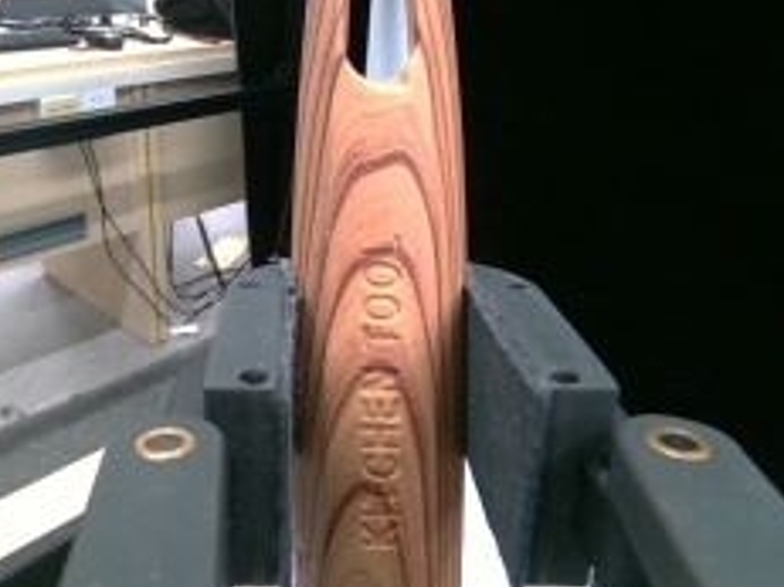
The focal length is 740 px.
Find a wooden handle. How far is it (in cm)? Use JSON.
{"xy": [381, 252], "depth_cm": 9.5}
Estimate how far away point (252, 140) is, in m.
1.446
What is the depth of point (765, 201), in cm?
100.2
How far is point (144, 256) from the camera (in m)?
1.775
